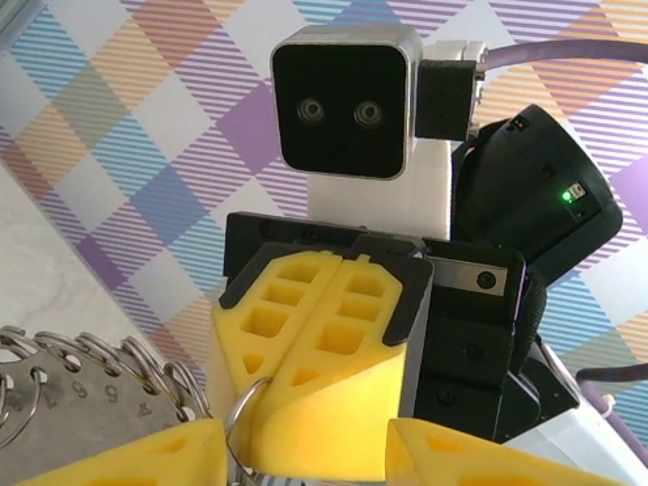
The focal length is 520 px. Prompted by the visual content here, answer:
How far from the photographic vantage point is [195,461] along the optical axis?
2.84 inches

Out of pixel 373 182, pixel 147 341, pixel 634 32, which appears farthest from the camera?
pixel 147 341

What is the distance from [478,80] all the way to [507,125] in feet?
0.284

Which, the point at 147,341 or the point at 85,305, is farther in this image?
the point at 147,341

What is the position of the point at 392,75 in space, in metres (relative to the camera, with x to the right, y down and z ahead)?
(0.019, -0.047, 0.147)

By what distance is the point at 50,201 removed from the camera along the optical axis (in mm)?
759

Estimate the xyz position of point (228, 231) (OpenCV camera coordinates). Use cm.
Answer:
(-3.4, -0.4, 18.3)

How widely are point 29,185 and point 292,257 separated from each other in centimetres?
75.4

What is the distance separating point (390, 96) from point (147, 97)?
62.3 centimetres

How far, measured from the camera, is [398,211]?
0.183 metres

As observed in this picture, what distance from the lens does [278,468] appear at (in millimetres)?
104

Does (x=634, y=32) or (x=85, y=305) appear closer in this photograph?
(x=634, y=32)

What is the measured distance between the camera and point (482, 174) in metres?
0.231

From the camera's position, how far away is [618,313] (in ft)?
2.204

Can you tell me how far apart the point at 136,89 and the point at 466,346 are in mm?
652

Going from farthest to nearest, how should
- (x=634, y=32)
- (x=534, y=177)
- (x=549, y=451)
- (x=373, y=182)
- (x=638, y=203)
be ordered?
(x=638, y=203), (x=634, y=32), (x=549, y=451), (x=534, y=177), (x=373, y=182)

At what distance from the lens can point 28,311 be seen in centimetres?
57.3

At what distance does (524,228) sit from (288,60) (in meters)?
0.131

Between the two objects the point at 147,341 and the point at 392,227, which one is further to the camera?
the point at 147,341

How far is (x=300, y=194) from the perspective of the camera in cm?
69.8

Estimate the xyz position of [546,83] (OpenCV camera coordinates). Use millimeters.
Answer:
(259, -187, 611)

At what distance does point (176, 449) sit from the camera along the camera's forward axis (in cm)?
7.7

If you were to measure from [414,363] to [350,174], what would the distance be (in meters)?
0.065
